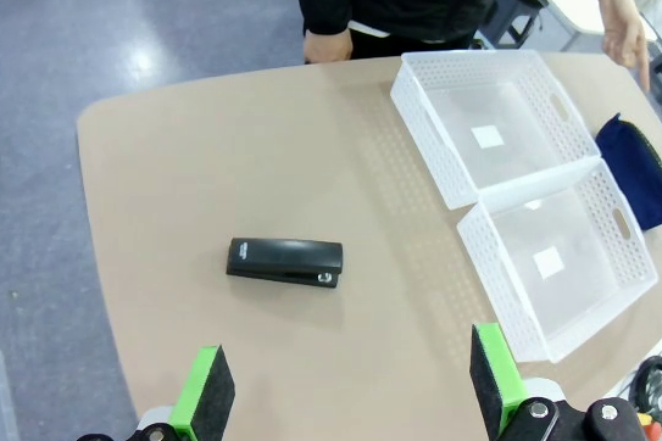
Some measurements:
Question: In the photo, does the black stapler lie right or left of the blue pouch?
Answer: left

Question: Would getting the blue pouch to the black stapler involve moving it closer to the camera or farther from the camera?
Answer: closer

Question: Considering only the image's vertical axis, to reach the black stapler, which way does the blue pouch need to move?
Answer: down

